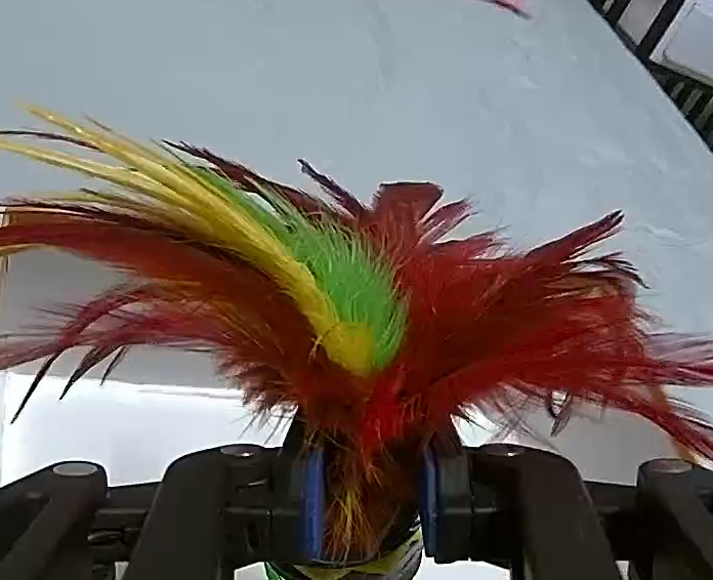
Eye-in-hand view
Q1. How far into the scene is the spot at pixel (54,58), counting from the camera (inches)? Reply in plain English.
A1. The estimated depth of the spot at pixel (54,58) from the camera is 21.1in.

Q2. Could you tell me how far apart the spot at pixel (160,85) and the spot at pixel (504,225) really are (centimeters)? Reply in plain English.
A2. The actual distance between the spot at pixel (160,85) and the spot at pixel (504,225) is close to 29.2cm.

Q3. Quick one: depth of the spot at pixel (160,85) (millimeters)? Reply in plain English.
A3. Relative to the camera, the spot at pixel (160,85) sits at a depth of 562mm.

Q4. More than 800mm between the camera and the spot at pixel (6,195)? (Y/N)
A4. N.

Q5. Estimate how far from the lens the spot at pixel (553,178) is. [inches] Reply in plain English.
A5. The spot at pixel (553,178) lies at roughly 27.3in from the camera.

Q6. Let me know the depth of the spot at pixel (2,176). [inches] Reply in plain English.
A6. The distance between the lens and the spot at pixel (2,176) is 17.1in.

